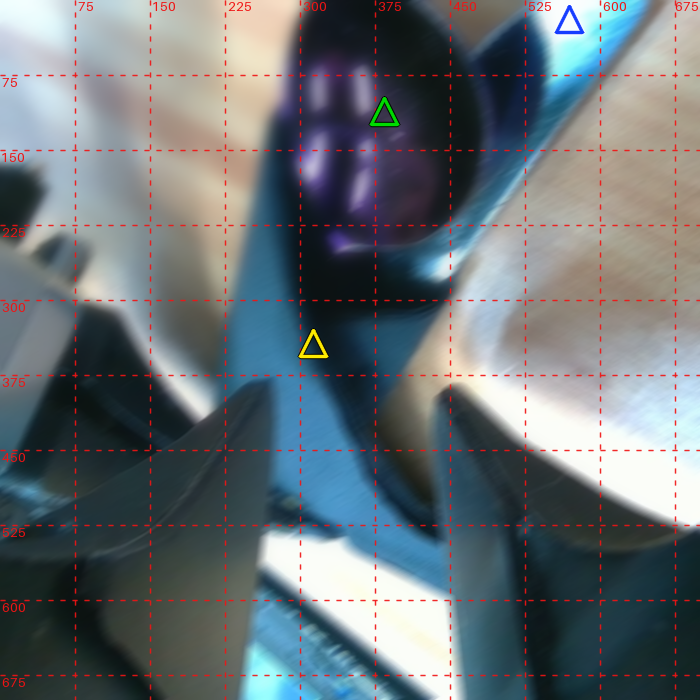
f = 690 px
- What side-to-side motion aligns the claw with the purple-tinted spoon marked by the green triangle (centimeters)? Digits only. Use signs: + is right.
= +0.6
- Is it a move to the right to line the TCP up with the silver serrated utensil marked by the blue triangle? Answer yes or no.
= yes
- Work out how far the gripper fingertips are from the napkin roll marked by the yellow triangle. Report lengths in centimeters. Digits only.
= 2.7
